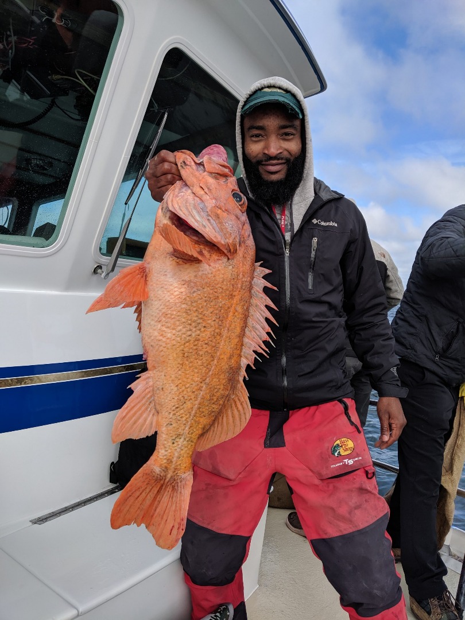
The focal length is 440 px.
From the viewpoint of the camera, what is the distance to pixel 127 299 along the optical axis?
5.61ft

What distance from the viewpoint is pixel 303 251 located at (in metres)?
2.29

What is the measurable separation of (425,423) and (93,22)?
3.24 m

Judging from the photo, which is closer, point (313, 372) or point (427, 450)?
point (313, 372)

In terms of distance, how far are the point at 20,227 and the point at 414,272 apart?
9.34 feet

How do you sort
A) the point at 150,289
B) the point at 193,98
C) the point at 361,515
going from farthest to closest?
the point at 193,98 → the point at 361,515 → the point at 150,289

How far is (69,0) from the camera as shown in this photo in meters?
2.12

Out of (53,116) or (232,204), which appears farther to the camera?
(53,116)

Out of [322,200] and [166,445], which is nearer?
[166,445]

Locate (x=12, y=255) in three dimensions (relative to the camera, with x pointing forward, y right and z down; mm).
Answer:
(2287, -1148, -283)

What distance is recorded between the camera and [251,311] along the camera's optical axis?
1.99m

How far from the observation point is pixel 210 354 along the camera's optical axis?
1830 mm

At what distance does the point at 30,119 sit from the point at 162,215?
3.43 feet

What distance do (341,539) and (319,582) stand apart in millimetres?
1421

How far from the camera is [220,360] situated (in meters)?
1.85

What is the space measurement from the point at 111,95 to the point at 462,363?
9.55 feet

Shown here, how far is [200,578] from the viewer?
7.42 ft

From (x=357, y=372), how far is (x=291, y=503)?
1.41 metres

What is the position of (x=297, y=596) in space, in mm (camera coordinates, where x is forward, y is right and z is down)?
(3045, 448, 1987)

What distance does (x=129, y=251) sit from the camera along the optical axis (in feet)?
9.77

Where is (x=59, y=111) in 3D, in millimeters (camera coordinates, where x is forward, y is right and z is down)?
(2285, -902, -1033)

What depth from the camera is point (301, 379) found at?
2.25 m

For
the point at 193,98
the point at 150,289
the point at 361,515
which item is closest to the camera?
the point at 150,289
